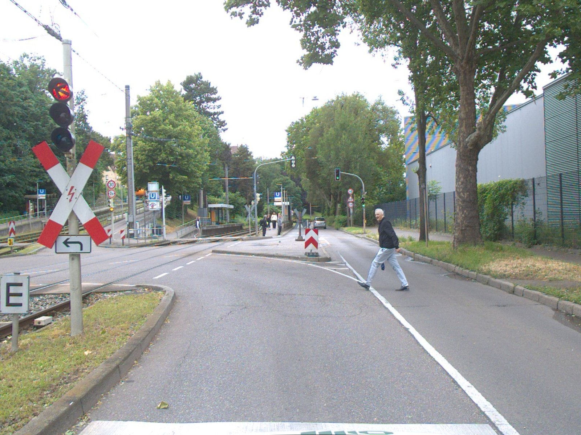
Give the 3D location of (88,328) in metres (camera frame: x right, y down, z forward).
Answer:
(-2.59, 1.37, 7.65)

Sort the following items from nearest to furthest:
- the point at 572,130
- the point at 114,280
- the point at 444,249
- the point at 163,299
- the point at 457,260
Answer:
the point at 163,299 < the point at 114,280 < the point at 457,260 < the point at 444,249 < the point at 572,130

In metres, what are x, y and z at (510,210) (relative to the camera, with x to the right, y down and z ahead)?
(9.85, -0.31, 25.91)

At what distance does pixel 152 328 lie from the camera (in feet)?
24.6

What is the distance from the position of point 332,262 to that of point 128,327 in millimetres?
13614

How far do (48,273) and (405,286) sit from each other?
12.0m

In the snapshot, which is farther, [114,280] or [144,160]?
[144,160]

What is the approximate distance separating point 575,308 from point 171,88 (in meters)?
54.7

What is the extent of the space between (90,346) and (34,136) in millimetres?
76673

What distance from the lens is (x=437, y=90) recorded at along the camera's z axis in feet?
75.7

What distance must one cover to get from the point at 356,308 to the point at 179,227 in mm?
53648

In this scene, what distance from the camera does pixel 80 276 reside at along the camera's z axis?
16842 mm

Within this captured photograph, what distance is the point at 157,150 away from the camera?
2298 inches

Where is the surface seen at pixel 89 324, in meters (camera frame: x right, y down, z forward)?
(-2.66, 1.36, 7.91)

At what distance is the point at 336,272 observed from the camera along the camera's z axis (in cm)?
1702

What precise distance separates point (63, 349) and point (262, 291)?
601 centimetres

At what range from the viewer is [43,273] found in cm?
1901

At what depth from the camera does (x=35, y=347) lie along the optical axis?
6.75 m

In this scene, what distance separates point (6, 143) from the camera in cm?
7274

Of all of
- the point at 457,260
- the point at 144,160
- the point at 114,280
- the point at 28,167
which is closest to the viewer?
the point at 114,280

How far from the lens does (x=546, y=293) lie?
10.9 m

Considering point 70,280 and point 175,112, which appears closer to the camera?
point 70,280

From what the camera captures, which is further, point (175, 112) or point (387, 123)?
point (387, 123)
